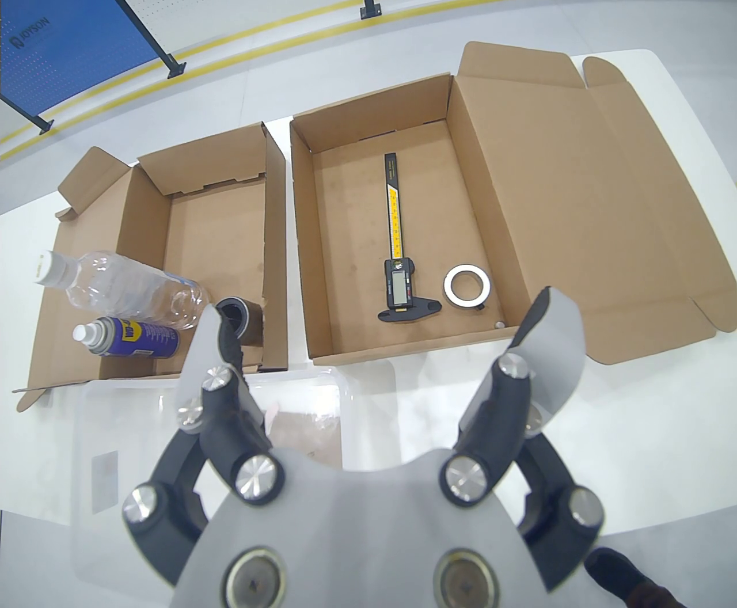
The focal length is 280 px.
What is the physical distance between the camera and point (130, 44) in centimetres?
170.9

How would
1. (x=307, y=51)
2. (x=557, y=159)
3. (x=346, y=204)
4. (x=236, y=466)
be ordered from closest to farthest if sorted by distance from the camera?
1. (x=236, y=466)
2. (x=557, y=159)
3. (x=346, y=204)
4. (x=307, y=51)

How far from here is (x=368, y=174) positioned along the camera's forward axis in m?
0.38

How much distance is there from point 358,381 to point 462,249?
19.9 cm

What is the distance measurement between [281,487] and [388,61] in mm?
2020

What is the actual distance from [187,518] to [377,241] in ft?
1.05

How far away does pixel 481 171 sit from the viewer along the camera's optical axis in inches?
11.76

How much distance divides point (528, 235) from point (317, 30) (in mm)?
2234

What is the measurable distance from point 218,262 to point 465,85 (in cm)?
39.5

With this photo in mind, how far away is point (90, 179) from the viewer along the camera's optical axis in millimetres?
407

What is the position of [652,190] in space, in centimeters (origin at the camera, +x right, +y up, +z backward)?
(33.7, 12.0, -30.1)

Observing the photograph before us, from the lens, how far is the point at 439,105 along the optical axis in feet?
1.17

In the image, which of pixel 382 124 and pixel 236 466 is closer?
pixel 236 466

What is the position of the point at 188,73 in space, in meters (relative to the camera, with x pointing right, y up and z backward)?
(-1.274, 1.563, -1.834)

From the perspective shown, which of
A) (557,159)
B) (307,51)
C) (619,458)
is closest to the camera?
(619,458)

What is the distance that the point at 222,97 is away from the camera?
1.73m

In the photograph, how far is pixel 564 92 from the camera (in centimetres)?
33.9

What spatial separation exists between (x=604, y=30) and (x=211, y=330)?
91.54 inches

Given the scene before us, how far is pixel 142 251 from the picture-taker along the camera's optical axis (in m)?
0.38

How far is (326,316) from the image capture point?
33.1 centimetres

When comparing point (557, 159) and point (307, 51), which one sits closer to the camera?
point (557, 159)

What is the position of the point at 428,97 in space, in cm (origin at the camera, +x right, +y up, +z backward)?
(7.9, 25.2, -34.7)

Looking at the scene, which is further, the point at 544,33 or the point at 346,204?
the point at 544,33
